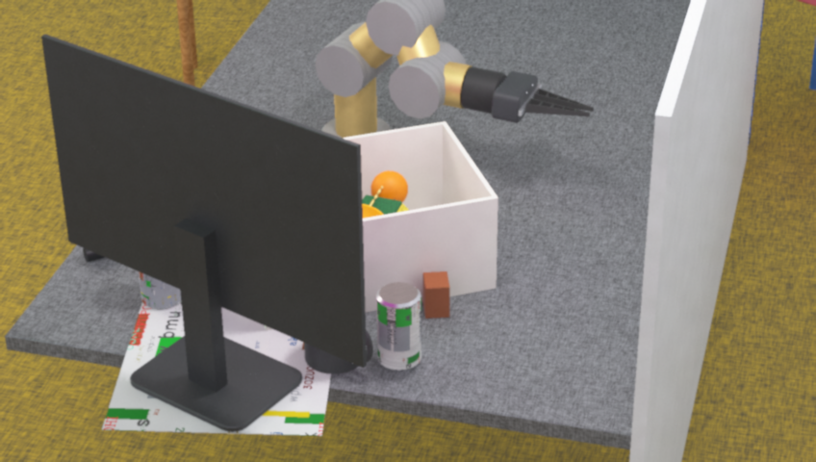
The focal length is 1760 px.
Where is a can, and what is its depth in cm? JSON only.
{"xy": [398, 326], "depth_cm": 259.8}
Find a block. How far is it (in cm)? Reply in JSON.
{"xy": [436, 295], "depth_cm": 273.8}
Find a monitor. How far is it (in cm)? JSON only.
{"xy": [212, 223], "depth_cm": 246.2}
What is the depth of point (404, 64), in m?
2.98
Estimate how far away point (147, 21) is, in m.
5.12
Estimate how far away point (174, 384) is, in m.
2.61
